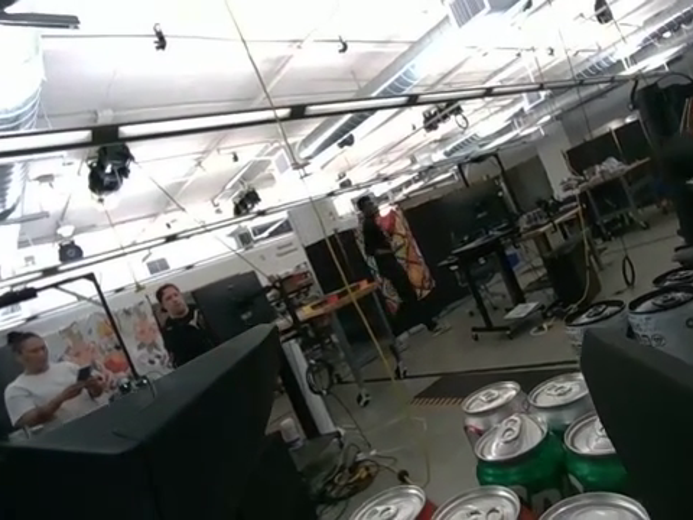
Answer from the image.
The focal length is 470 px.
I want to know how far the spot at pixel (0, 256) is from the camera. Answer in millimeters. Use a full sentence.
The spot at pixel (0, 256) appears at a camera distance of 4185 millimeters.
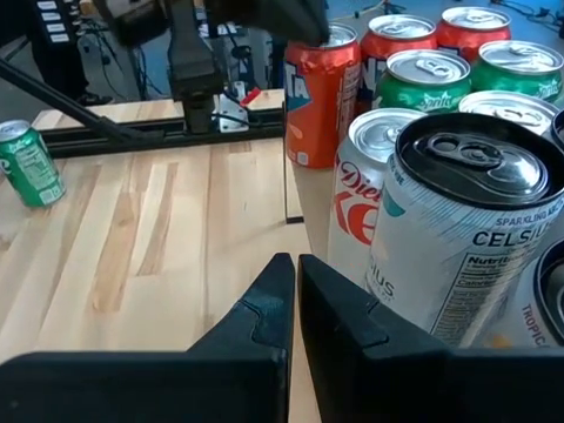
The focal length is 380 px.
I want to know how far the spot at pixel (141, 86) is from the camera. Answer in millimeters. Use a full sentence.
The spot at pixel (141, 86) appears at a camera distance of 1792 millimeters.
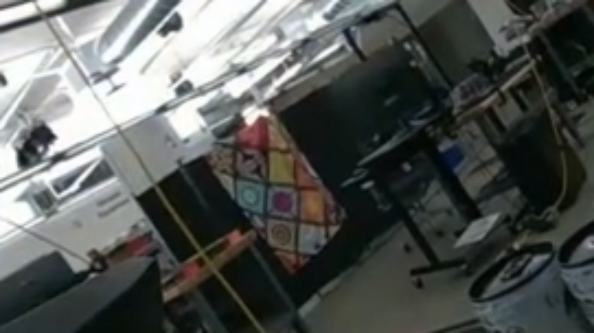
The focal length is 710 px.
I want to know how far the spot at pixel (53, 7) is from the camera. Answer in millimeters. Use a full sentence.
The spot at pixel (53, 7) appears at a camera distance of 3254 millimeters.
